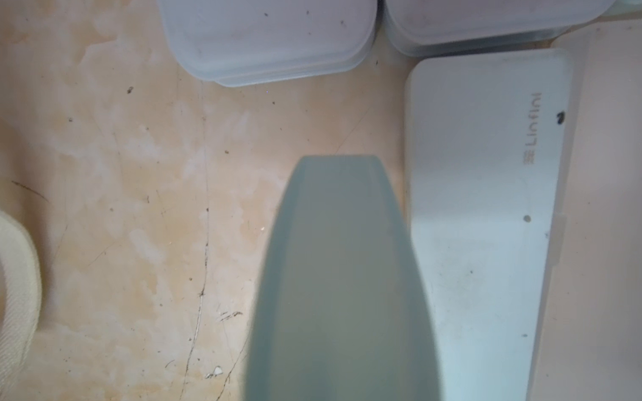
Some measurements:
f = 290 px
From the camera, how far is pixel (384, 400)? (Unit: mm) The depth is 127 mm.
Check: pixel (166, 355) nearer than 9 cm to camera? nope
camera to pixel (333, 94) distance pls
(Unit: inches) Pixel (333, 94) sits about 5.8 in away.
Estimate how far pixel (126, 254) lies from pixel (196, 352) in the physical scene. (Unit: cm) Around 7.5 cm, point to point.
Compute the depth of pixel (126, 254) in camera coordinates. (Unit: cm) Estimated at 18.7 cm.
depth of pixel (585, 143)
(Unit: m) Roughly 0.116 m.
